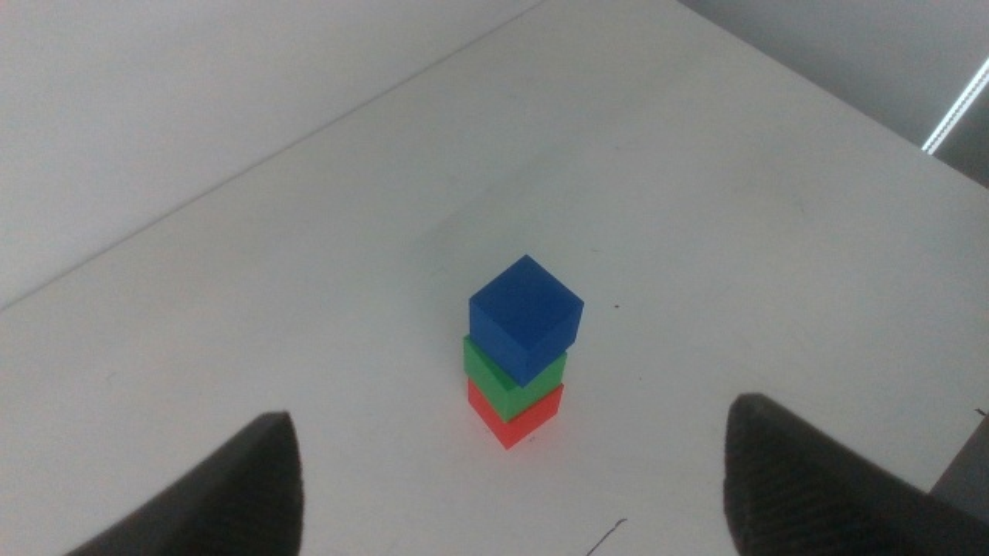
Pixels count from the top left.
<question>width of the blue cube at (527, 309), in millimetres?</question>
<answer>64</answer>
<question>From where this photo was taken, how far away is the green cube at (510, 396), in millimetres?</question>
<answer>448</answer>
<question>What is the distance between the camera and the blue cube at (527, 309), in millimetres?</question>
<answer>416</answer>
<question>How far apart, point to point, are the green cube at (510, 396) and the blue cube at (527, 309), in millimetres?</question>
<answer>66</answer>
